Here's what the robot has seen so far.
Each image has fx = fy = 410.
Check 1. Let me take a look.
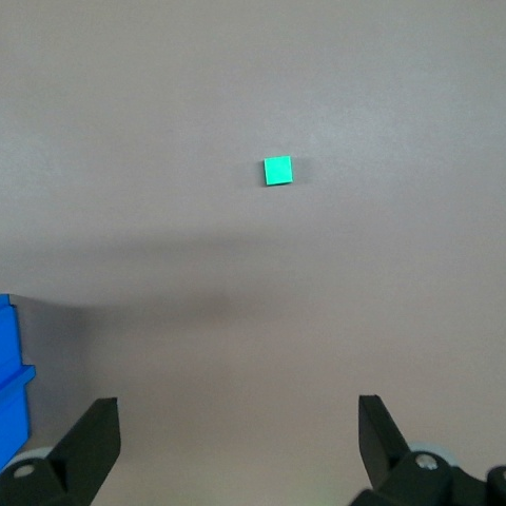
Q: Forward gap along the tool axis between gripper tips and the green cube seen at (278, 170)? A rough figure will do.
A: 0.40 m
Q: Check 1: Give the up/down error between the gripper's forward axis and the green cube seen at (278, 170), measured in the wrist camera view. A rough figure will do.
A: 0.13 m up
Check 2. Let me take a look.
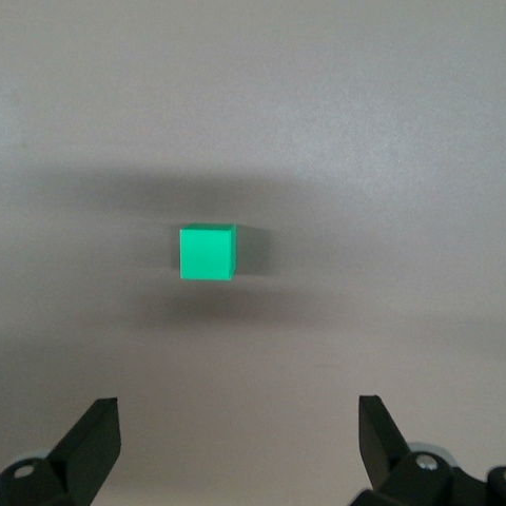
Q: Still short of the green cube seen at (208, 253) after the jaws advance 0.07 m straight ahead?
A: Yes
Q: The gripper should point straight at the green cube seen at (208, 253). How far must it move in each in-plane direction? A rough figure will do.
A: 0.03 m left / 0.05 m up
